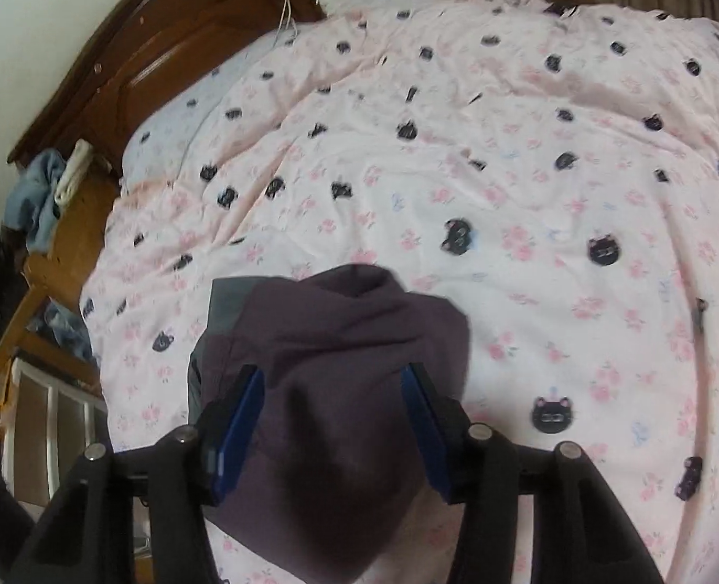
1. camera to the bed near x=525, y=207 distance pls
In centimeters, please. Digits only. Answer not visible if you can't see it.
26.3
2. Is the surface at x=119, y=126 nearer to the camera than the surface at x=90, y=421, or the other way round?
surface at x=90, y=421
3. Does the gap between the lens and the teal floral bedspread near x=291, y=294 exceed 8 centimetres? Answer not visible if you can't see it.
not visible
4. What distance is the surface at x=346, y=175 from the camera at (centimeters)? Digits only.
34.5
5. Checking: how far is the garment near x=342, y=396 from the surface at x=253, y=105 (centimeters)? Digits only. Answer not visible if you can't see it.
52.3
